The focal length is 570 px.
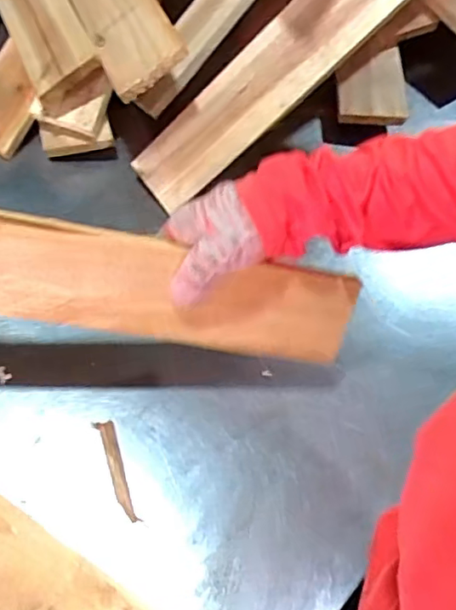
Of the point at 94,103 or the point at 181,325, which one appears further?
the point at 94,103

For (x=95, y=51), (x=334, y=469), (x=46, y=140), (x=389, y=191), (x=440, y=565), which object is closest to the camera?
(x=440, y=565)

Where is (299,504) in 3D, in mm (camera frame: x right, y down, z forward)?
(58, 168, 489)

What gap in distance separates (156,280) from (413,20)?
0.537 meters

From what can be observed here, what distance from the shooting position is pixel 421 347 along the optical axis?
582 mm

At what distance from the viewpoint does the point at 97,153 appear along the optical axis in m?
0.645

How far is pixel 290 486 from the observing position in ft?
1.623

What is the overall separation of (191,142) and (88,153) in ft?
0.427

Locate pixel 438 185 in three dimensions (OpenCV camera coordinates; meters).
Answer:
(0.136, -0.078, 0.385)

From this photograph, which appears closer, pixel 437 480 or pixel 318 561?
pixel 437 480

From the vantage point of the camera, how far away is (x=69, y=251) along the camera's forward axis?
404 millimetres

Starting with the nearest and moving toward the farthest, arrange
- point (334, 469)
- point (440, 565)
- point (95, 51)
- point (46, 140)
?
point (440, 565), point (334, 469), point (95, 51), point (46, 140)

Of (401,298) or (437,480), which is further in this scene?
(401,298)

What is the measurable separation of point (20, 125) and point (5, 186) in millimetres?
72

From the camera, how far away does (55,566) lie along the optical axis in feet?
1.194

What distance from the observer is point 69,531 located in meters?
0.454

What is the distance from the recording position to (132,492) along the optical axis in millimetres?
478

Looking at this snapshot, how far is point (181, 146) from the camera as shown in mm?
607

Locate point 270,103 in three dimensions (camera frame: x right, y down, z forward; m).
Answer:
(0.041, -0.201, 0.574)

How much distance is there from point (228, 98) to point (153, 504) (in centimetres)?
40.0

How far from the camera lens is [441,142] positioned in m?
0.387

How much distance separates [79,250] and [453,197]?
257 millimetres

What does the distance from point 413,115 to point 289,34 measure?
0.829 ft
